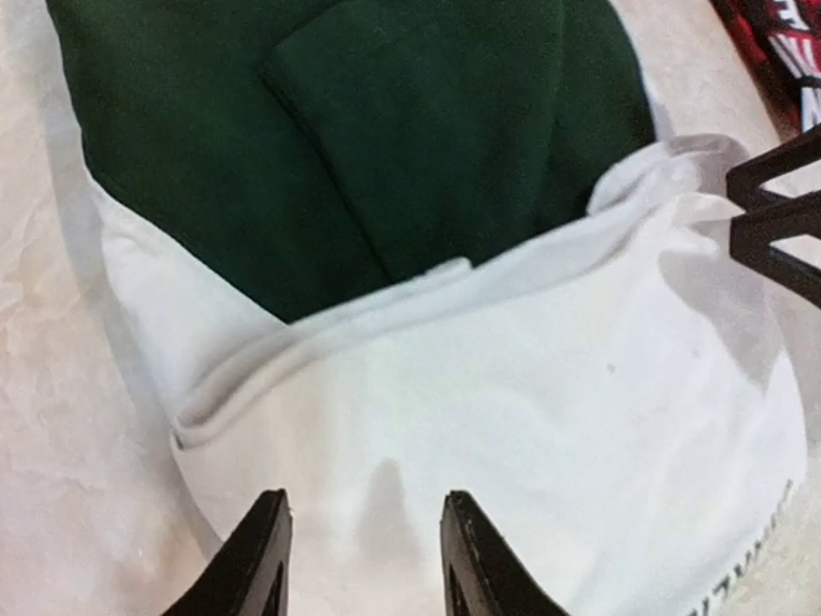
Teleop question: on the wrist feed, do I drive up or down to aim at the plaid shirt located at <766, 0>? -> up
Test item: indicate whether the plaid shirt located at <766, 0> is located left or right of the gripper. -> right
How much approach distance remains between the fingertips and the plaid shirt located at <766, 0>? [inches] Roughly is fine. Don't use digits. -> ten inches
